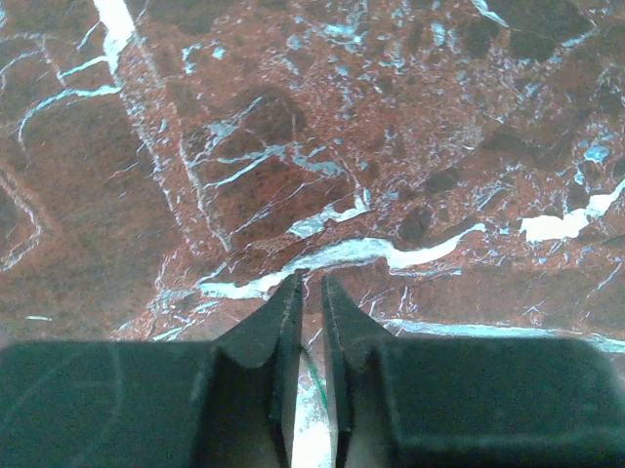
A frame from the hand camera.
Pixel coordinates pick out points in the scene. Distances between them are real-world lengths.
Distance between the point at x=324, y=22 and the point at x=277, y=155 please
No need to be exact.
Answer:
2 in.
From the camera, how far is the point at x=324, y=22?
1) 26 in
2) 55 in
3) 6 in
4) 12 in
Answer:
3
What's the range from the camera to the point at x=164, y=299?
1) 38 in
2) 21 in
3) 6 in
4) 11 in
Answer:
3
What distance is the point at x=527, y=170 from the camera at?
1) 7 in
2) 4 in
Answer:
1
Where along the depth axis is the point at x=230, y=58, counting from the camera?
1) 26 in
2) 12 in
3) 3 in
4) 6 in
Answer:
4
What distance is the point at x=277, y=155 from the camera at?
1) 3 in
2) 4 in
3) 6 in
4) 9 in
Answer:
3
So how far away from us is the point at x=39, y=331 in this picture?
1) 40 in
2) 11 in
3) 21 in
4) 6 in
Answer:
4
